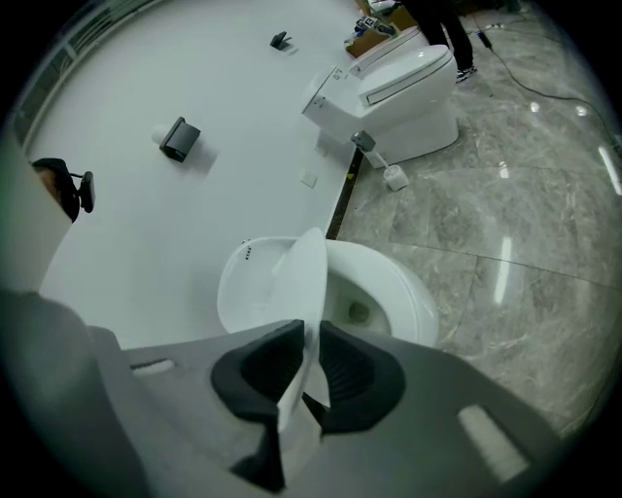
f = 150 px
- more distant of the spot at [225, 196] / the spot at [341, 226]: The spot at [341, 226].
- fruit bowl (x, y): No fruit bowl in view.
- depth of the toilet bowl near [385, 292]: 21cm.
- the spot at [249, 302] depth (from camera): 49cm.
